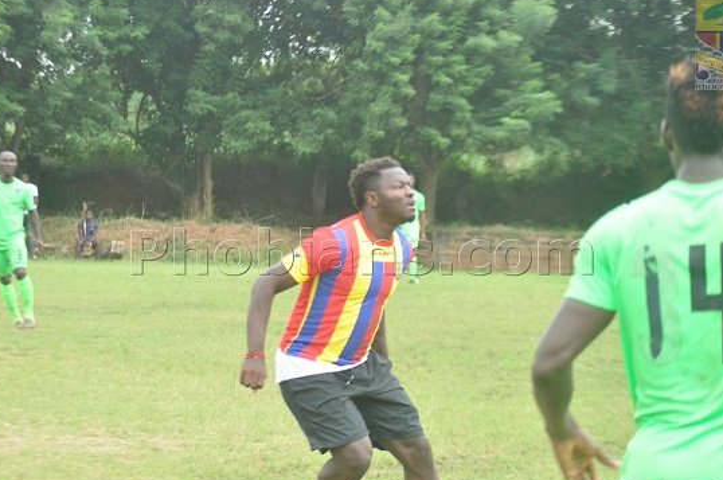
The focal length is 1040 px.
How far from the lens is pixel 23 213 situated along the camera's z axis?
13.4 metres

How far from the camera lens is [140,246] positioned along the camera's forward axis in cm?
2995

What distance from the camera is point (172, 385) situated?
1003cm

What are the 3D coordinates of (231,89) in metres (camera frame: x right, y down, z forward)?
(-4.17, -4.84, 33.39)

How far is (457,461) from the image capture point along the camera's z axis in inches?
293

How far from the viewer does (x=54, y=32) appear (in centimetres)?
2987

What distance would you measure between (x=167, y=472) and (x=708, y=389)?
508cm

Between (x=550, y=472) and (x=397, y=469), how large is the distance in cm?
107

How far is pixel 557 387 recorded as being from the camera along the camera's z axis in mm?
2906

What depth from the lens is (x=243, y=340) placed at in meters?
13.2

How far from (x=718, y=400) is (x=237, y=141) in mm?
29950

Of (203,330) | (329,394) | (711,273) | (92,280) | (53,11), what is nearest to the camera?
(711,273)

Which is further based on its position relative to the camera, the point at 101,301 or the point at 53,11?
the point at 53,11

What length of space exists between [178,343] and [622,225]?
10409 mm

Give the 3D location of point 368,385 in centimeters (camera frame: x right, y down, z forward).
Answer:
(4, 76, 541)

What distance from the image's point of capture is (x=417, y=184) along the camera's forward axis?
3540cm

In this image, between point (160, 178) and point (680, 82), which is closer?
point (680, 82)

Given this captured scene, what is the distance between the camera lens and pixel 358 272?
5405 millimetres

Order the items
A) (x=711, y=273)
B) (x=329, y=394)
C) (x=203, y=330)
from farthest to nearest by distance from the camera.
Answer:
(x=203, y=330), (x=329, y=394), (x=711, y=273)

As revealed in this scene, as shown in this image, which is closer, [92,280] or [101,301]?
[101,301]

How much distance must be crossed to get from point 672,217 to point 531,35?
95.6 feet

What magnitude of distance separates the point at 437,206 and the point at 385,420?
30.2 metres

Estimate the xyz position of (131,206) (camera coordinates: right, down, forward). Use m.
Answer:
(-7.82, -1.14, 35.14)
